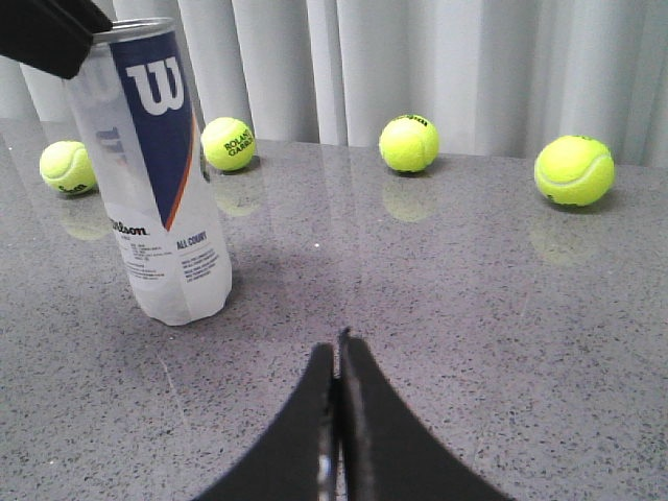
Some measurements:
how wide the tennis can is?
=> 0.066 m.
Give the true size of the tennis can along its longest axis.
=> 0.205 m.
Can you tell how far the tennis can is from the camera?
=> 0.286 m.
